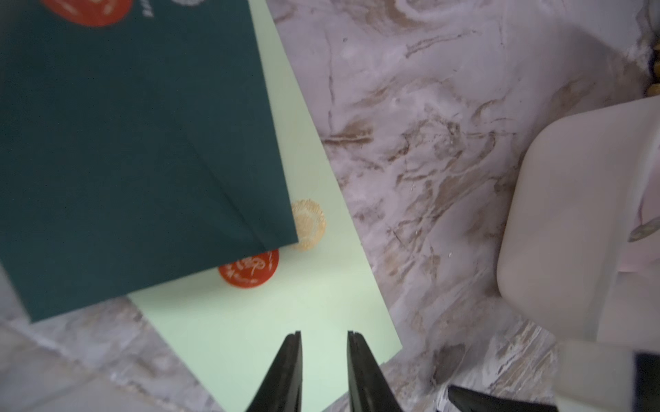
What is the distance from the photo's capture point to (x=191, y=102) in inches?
3.84

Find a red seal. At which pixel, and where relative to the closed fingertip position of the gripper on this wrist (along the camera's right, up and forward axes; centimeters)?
(250, 269), offset (-4.0, 2.3, 2.5)

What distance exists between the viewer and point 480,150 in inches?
6.34

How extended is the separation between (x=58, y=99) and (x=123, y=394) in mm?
123

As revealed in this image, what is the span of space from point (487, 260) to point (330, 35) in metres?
0.186

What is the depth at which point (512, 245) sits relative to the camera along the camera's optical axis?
167 millimetres

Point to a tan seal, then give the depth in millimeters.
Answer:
(309, 222), 127 millimeters

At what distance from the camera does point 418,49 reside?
0.433 feet

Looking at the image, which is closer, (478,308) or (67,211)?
(67,211)

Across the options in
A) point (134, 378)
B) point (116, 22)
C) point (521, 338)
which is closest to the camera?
point (116, 22)

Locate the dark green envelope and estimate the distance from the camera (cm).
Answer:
[125,142], 9.2 cm

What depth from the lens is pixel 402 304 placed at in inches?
6.33

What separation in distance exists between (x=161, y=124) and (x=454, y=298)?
21.0 centimetres

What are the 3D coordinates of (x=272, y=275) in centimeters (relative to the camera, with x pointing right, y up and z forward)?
(-2.9, -3.2, 12.5)

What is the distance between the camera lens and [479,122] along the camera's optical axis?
15.6cm

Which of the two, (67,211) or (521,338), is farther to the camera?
(521,338)

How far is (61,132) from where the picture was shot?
0.085m

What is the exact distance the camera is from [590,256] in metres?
0.123

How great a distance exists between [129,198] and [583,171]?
23.3 cm

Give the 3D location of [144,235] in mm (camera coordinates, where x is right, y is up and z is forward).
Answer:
(-79, -9, 100)
